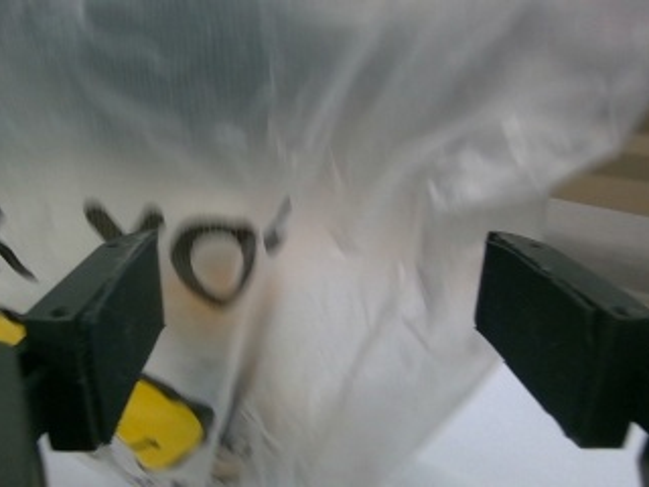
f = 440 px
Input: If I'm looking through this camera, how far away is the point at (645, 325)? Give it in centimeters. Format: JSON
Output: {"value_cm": 6.8}
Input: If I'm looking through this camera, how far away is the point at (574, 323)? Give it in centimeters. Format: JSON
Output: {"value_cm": 7.4}
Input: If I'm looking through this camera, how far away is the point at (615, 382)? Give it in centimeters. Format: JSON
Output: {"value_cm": 7.1}
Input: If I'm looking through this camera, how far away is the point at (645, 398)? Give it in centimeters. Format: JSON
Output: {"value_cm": 6.9}
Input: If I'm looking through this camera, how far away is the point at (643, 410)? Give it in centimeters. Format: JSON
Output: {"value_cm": 7.0}
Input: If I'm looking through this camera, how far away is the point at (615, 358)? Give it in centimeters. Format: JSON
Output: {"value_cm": 7.0}
